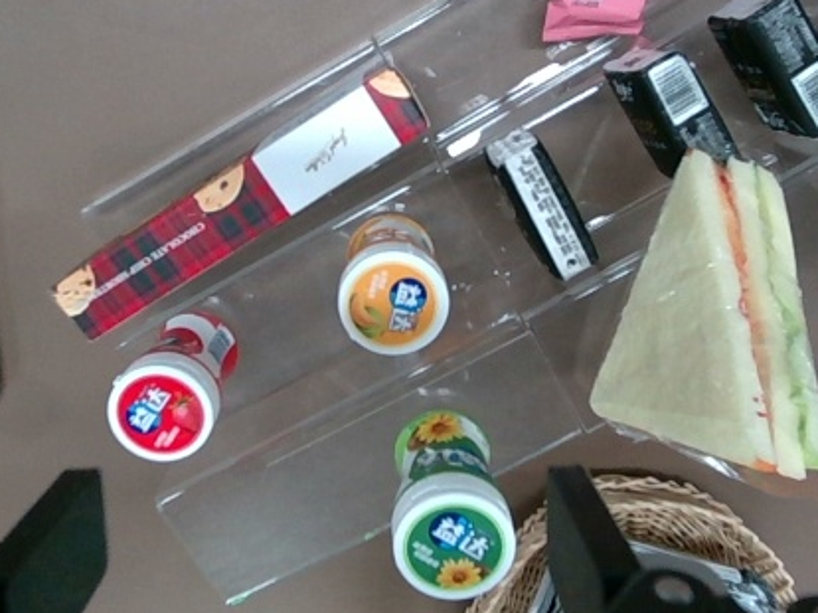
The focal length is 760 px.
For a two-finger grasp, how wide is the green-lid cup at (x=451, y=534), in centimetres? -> 5.0 cm
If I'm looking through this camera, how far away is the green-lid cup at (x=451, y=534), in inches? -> 13.2 in
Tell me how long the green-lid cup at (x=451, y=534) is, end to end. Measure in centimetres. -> 9.1 cm
